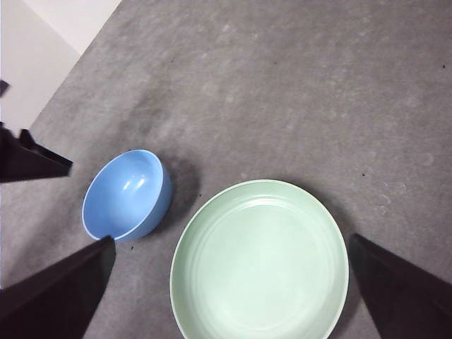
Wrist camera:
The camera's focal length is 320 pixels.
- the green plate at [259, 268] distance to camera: 35.5 centimeters
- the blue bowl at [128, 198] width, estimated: 13.0 centimeters
